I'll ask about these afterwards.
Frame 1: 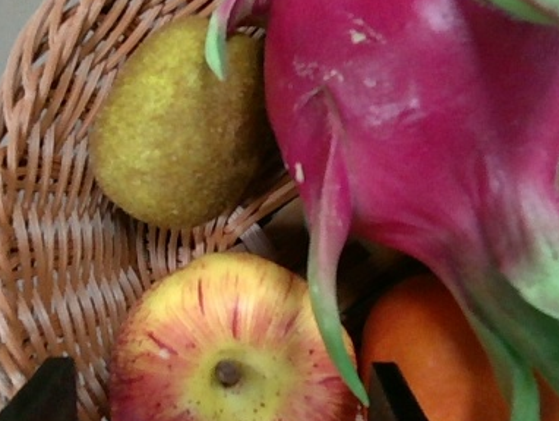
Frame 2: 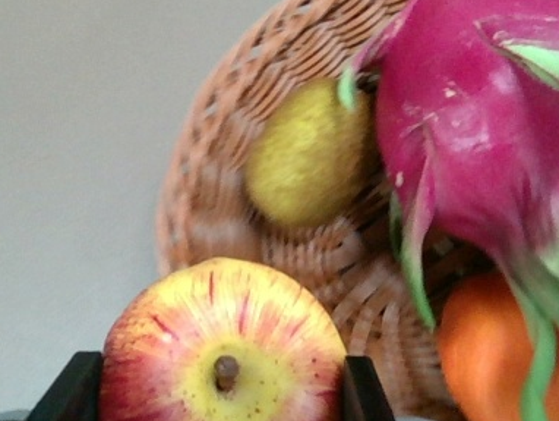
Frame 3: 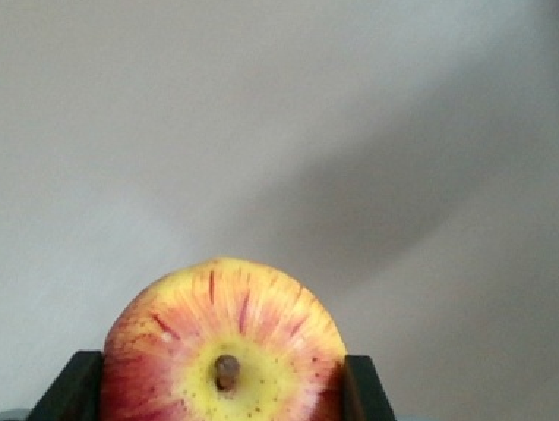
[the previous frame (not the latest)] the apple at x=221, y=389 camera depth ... 0.144 m
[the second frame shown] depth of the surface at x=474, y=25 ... 0.194 m
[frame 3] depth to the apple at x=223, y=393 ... 0.141 m
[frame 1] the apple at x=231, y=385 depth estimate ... 0.149 m
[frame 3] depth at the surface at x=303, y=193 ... 0.326 m
